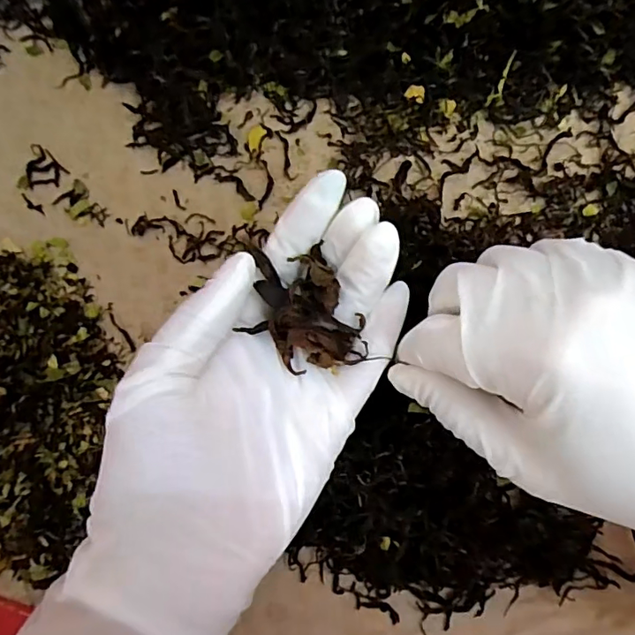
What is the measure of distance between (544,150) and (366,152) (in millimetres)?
91

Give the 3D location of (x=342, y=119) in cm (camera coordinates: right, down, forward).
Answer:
(1.3, -10.5, 27.7)

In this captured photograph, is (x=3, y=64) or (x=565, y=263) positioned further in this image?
(x=3, y=64)

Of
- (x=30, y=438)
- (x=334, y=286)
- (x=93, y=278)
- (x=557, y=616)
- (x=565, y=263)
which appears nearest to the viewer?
(x=565, y=263)

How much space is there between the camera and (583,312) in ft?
0.476

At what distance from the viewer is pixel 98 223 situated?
11.62 inches

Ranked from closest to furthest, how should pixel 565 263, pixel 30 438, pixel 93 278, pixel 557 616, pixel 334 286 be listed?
pixel 565 263 < pixel 334 286 < pixel 557 616 < pixel 30 438 < pixel 93 278

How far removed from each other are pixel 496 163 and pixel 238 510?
0.681ft

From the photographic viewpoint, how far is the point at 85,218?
296 millimetres

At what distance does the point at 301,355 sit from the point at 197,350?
4.2 centimetres

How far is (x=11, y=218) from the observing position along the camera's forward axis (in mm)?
297

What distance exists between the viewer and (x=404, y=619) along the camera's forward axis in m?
0.247

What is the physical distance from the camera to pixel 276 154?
282 mm

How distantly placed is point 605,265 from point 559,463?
0.063 metres

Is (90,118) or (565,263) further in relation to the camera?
(90,118)

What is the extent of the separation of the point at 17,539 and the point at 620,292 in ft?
0.923

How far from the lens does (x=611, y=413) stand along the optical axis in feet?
0.454

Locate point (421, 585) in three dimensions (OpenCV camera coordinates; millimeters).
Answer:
(51, 132, 251)

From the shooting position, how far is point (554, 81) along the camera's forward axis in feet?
0.860

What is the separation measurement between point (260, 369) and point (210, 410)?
25 millimetres

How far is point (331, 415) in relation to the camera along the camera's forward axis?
194 mm

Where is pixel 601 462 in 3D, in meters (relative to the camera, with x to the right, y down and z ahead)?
(0.081, 0.041, 0.144)

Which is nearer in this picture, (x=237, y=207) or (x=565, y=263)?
(x=565, y=263)
